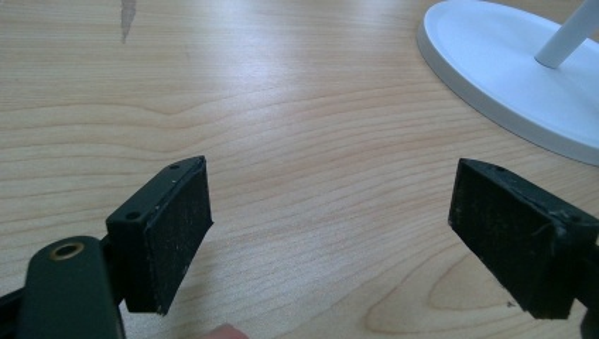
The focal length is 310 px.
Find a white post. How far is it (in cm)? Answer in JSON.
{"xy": [581, 24], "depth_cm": 22.0}
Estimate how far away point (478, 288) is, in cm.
12.3
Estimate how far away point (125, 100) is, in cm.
15.2
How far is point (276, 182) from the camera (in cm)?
13.8
